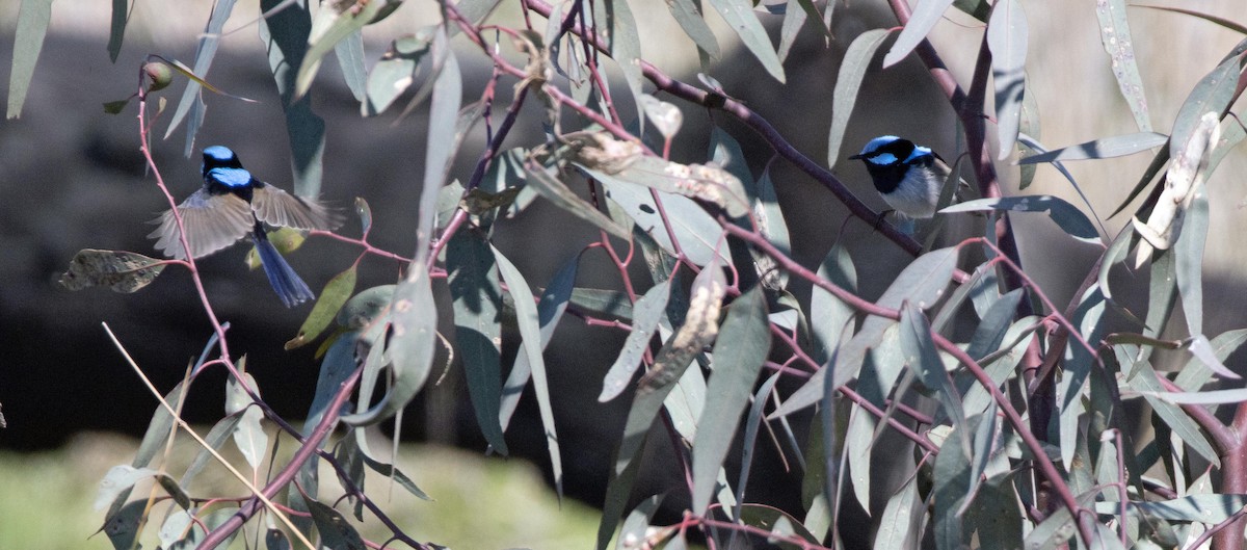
The drooping leaf located at (532, 356) — how long is it? No need to be exact.
Approx. 15cm.
Quick one: depth of the drooping leaf located at (532, 356)? No need to be exact.
Approx. 83cm.
